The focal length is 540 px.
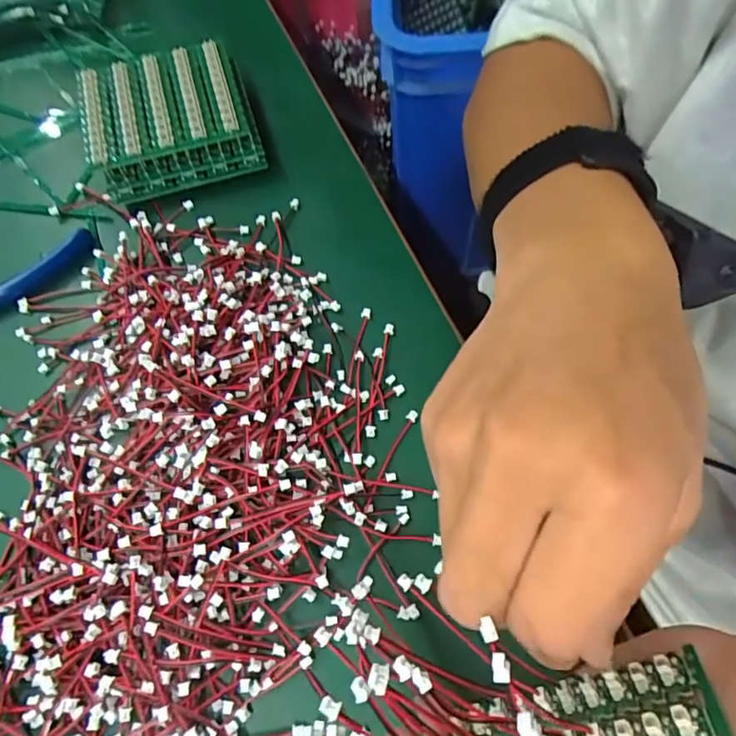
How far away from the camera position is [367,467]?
0.800ft

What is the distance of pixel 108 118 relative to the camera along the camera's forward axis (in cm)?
30.3

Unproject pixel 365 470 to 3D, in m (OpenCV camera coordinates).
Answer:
(-0.001, 0.046, 0.243)

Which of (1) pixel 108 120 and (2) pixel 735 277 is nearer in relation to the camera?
(2) pixel 735 277

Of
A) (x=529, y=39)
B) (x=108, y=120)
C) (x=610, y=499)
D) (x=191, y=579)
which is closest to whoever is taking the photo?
(x=610, y=499)

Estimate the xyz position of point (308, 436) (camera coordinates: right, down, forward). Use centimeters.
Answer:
(-2.7, 3.1, 24.7)

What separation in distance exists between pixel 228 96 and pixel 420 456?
0.224 meters

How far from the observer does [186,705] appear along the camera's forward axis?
0.202 meters

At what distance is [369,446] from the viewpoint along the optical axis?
9.81 inches

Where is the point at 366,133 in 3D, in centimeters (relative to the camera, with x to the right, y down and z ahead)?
(-0.2, -33.0, 76.4)

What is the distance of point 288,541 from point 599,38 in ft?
0.869

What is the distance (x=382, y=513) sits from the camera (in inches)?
9.23

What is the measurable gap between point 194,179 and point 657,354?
26.2 centimetres

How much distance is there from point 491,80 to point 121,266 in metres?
0.221

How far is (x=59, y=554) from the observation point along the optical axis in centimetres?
22.1

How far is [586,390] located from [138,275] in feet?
0.764

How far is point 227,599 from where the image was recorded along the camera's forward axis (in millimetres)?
218

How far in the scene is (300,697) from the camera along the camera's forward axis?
0.708ft

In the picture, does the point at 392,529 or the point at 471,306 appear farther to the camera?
the point at 471,306

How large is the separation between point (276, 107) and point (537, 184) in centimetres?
20.4

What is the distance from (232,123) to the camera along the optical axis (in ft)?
0.971

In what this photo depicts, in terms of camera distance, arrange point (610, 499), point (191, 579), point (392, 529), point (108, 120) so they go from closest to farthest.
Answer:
point (610, 499), point (191, 579), point (392, 529), point (108, 120)

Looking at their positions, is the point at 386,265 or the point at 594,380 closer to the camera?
the point at 594,380
